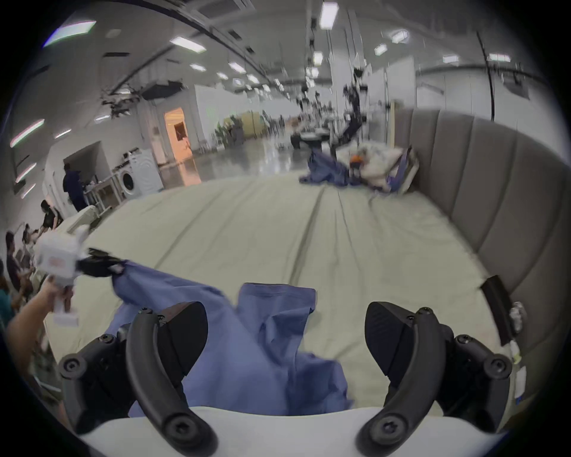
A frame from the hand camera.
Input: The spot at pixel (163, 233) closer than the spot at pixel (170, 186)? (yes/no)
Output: yes
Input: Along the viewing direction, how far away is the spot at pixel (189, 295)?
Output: 26.2 centimetres
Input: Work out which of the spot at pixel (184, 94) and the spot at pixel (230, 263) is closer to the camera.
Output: the spot at pixel (230, 263)
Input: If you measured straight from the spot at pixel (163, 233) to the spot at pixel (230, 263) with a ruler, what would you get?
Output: 34.4 centimetres
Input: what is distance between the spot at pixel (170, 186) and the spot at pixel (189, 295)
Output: 354.5 centimetres
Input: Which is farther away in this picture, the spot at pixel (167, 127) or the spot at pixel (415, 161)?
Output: the spot at pixel (167, 127)
